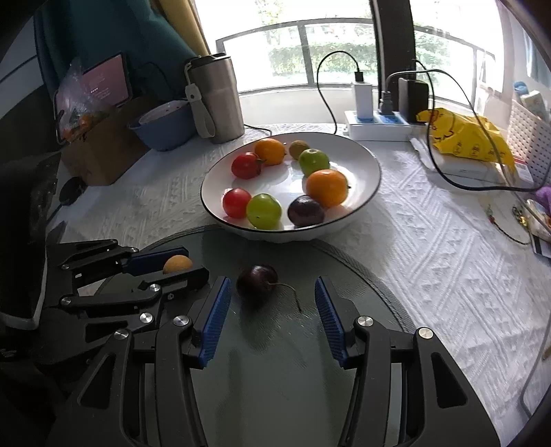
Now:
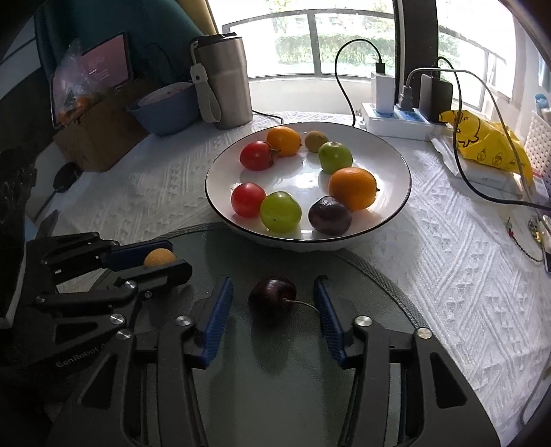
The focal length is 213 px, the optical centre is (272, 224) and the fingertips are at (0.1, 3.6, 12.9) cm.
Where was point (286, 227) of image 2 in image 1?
[268, 223]
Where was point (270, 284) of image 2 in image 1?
[255, 269]
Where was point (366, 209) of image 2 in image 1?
[340, 205]
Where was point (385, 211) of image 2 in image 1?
[355, 205]
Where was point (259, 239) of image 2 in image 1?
[245, 233]
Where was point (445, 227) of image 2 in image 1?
[420, 217]
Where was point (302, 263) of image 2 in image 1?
[284, 254]
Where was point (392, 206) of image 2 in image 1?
[361, 200]
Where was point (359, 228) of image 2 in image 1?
[330, 219]
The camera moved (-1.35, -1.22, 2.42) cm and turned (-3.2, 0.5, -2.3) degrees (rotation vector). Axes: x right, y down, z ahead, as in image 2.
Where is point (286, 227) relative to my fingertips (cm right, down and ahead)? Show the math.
In image 1: (268, 223)
Lens distortion: small
With the camera's turn undone = (268, 223) rotated by (3.2, -0.5, 2.3) degrees = (266, 211)
Parallax in x = 266 - 286 = -20 px
Pixels from centre = 266 - 272 = -6 px
Depth = (focal length × move right - pixels from centre × move ahead) / parallax = (213 × (-1.35) - (-6) × 2.42) / (-20) = (-287.55 - (-14.52)) / (-20) = -273.03 / (-20) = 13.7 cm
Right of the camera = (x - centre x) × depth / focal length = (286 - 272) × 13.7 / 213 = 0.9 cm
Down from the camera = (y - centre y) × depth / focal length = (227 - 224) × 13.7 / 213 = 0.2 cm
Offset = (right, down, depth) - fingertips = (0.9, 0.2, 13.7) - (0.1, 3.6, 12.9) = (0.8, -3.4, 0.8) cm
Between the fingers? no
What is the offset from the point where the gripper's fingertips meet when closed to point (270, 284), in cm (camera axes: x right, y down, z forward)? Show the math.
In image 1: (255, 269)
Lens distortion: small
With the camera's turn undone = (255, 269) rotated by (3.2, -0.5, 2.3) degrees = (252, 256)
Parallax in y = 256 - 284 = -28 px
Pixels from centre = 256 - 224 = 32 px
Depth = (focal length × move down - pixels from centre × move ahead) / parallax = (213 × (-1.22) - 32 × 2.42) / (-28) = (-259.86 - 77.44) / (-28) = -337.3 / (-28) = 12.0 cm
Right of the camera = (x - centre x) × depth / focal length = (270 - 272) × 12.0 / 213 = -0.1 cm
Down from the camera = (y - centre y) × depth / focal length = (284 - 224) × 12.0 / 213 = 3.4 cm
Offset = (right, down, depth) - fingertips = (-0.1, 3.4, 12.0) - (0.1, 3.6, 12.9) = (-0.2, -0.2, -0.9) cm
Between the fingers? yes
